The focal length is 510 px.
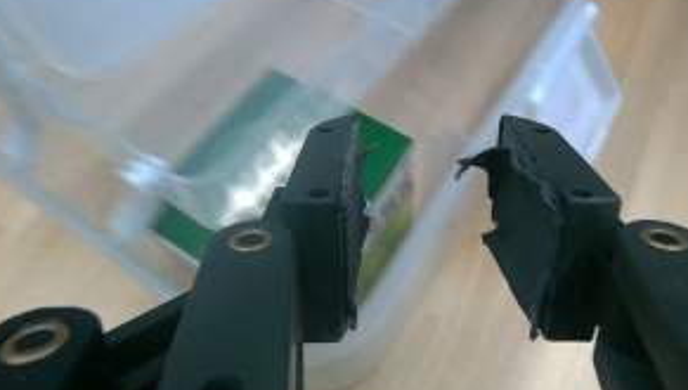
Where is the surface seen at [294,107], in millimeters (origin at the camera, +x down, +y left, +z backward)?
(-37, 20, -215)

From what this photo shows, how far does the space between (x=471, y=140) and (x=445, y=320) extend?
109 mm

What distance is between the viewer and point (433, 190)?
0.925 feet

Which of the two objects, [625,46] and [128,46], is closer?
[625,46]

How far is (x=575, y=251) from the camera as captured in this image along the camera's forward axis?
7.2 cm

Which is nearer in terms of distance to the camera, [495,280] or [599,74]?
[599,74]

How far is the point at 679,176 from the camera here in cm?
27.3

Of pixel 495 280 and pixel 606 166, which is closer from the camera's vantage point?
pixel 495 280

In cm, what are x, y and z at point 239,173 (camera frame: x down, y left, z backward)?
(-0.8, 3.9, -20.1)

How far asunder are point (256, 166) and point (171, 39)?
20.1 centimetres

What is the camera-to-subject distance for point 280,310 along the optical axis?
0.203ft

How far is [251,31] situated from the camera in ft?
1.165

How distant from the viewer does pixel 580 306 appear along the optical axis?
0.075 metres

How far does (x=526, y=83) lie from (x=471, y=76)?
13.1 centimetres

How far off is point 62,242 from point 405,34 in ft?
0.786

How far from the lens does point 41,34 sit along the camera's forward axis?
1.202ft

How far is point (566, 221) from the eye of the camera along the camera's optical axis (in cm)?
7.0
